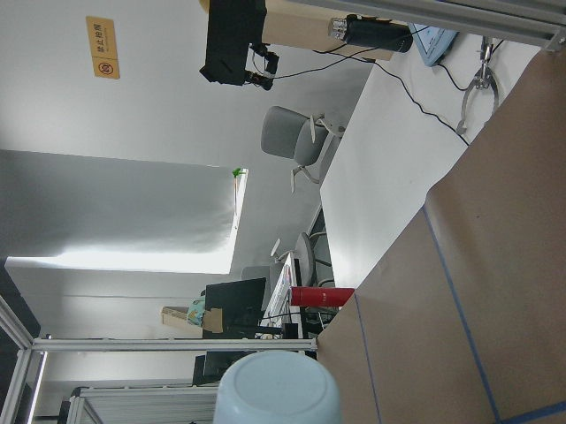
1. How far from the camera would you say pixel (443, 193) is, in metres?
roughly 0.754 metres
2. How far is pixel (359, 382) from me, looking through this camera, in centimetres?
roughly 106.7 centimetres
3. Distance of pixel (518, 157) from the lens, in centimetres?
roughly 58.2 centimetres
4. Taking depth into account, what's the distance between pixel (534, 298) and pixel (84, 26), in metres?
roughly 2.672 metres
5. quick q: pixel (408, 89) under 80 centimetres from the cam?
no
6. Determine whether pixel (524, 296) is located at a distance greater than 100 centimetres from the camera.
no
